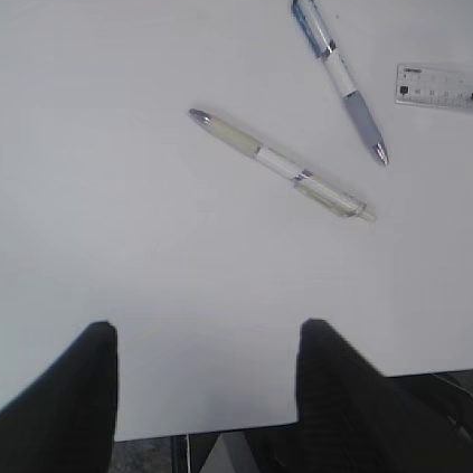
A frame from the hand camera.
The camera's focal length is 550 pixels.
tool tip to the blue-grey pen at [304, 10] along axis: 31 centimeters
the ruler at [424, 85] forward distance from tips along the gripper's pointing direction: 30 centimeters
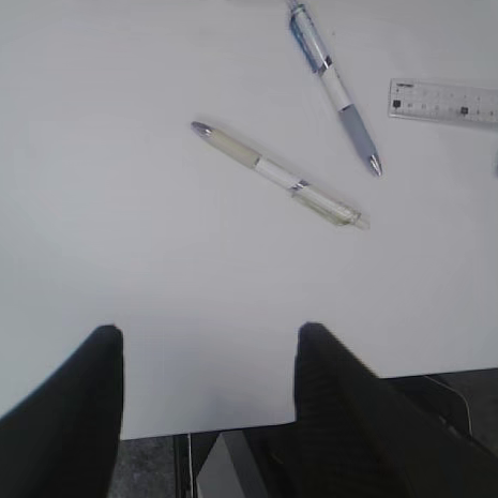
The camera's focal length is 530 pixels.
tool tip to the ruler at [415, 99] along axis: 30 centimeters
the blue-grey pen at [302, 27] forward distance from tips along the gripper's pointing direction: 31 centimeters
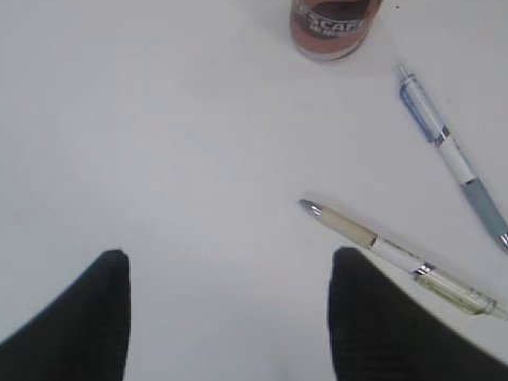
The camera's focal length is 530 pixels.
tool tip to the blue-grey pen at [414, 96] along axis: 26 centimeters
